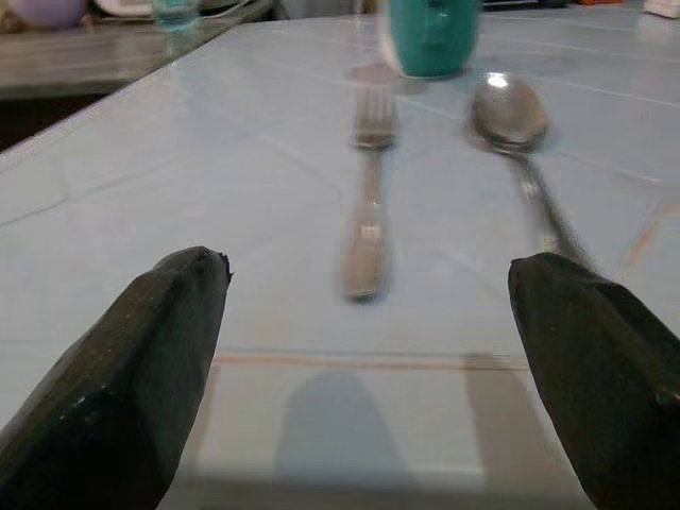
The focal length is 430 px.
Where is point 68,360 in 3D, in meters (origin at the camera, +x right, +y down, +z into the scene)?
(-0.038, 0.016, 0.061)

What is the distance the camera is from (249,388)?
0.120 m

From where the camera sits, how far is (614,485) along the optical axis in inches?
2.56

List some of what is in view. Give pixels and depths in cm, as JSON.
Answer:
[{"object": "fork", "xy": [367, 239], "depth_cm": 17.5}]

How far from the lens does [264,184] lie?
223 mm

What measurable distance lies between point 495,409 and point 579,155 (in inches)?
6.55

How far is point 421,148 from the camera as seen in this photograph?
245mm

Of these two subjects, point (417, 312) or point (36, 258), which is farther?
point (36, 258)

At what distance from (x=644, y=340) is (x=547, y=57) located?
1.327 feet

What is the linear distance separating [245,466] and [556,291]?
0.273ft

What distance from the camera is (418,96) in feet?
1.059

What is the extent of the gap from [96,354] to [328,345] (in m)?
0.079

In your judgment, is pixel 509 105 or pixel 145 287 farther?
pixel 509 105

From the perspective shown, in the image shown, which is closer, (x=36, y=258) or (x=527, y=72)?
(x=36, y=258)

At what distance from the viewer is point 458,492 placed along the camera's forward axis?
0.335ft

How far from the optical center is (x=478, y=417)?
10.9cm

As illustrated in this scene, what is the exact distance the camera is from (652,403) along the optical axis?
5.8cm

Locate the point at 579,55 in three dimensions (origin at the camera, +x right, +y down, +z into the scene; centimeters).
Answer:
(21.7, -17.0, 38.8)
